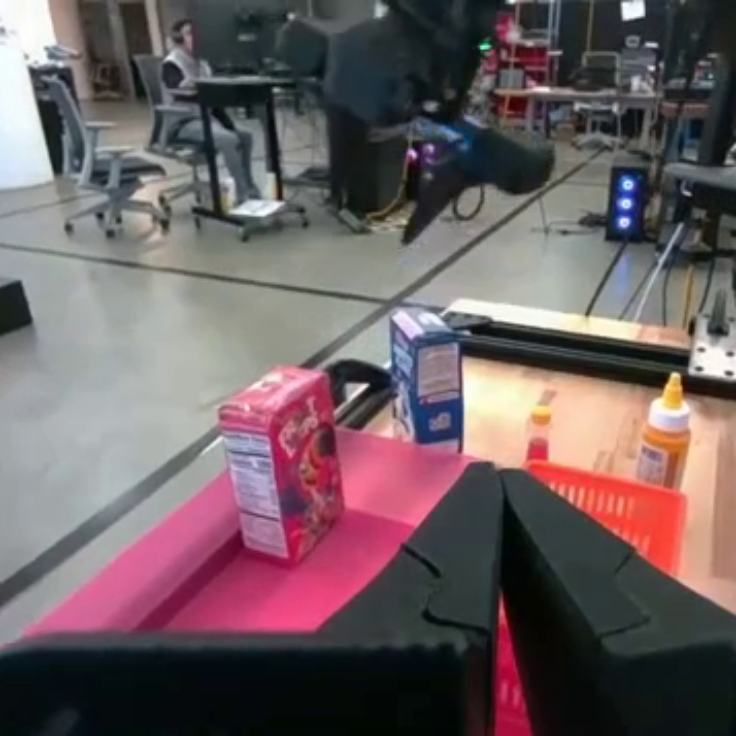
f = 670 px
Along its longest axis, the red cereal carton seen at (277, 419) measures 13 centimetres.
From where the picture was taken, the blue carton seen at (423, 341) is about 52 centimetres away.
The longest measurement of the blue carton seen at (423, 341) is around 11 centimetres.
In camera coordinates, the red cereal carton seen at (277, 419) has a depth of 42 centimetres.
